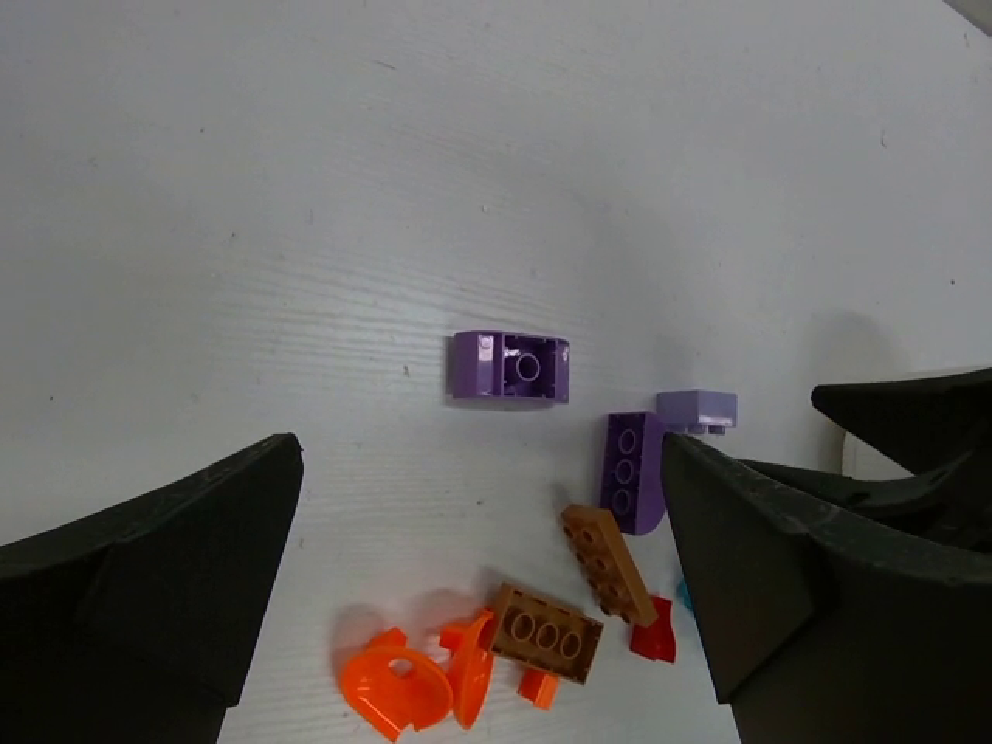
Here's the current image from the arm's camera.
Operator: Were the red block located at column 653, row 642 exchanged with an item placed at the very middle of the picture, in which direction, left or right, would the item be carried?
Robot: Right.
Operator: If the camera pans right, does the red block located at column 653, row 642 leave the frame later or earlier than whatever is at the centre right now?
Robot: Later.
